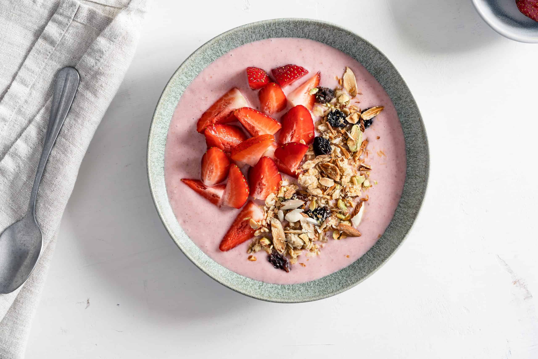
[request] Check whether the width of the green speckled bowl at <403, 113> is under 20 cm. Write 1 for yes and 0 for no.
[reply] 1
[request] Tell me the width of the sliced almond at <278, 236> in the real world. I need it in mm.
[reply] Something like 7 mm.
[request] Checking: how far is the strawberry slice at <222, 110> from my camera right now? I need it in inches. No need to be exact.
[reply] Roughly 10 in from the viewpoint.
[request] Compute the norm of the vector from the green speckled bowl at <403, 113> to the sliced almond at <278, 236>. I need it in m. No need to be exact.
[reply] Straight line: 0.10 m.
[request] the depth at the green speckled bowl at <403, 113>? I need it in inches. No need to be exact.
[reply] Approximately 10 in.
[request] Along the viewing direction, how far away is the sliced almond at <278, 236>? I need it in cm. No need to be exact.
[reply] Around 25 cm.
